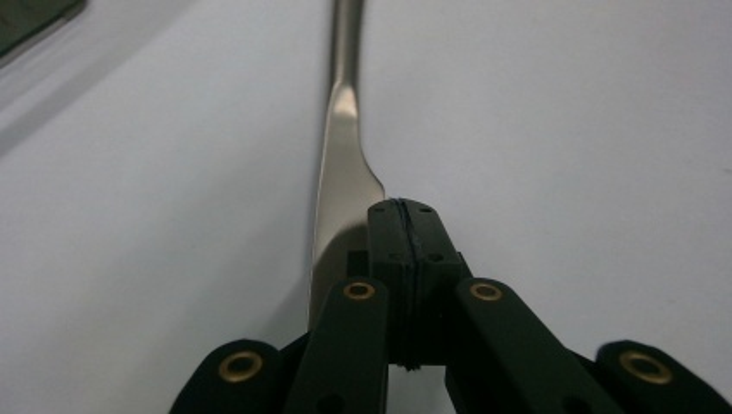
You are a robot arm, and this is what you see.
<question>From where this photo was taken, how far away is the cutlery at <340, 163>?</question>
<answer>12.5 cm</answer>
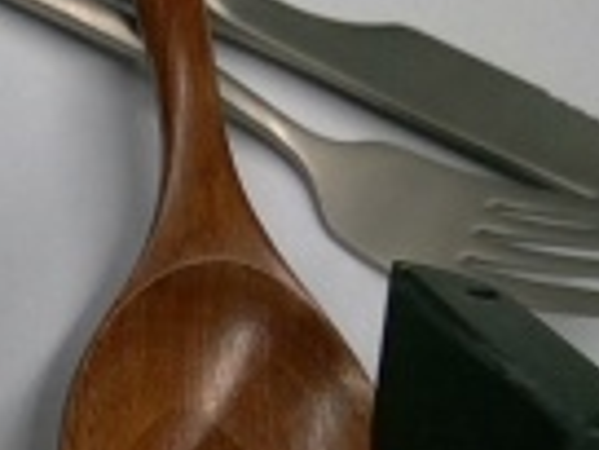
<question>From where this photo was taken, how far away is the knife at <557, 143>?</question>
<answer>16.5 cm</answer>
